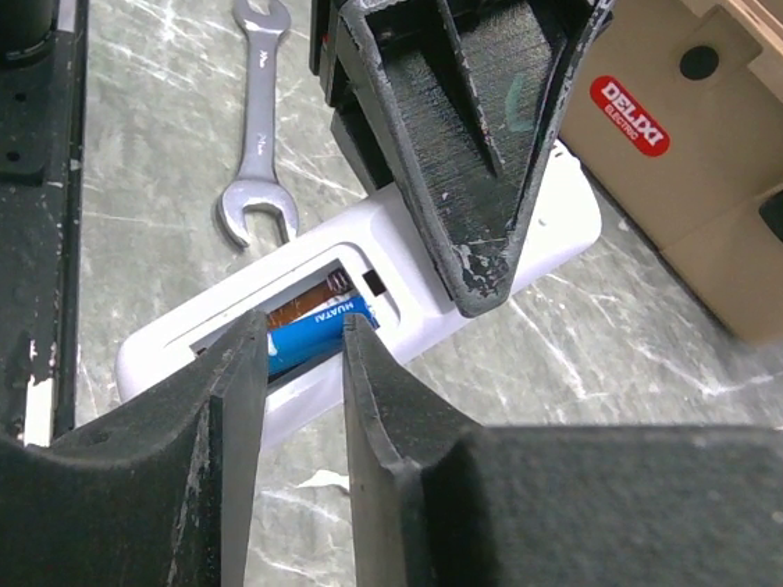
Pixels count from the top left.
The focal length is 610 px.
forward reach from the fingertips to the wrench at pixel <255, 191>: 175 mm
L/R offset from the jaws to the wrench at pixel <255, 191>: 36 mm left
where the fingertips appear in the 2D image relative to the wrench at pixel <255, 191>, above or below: below
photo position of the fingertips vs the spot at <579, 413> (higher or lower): higher
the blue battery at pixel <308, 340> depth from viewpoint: 153 mm
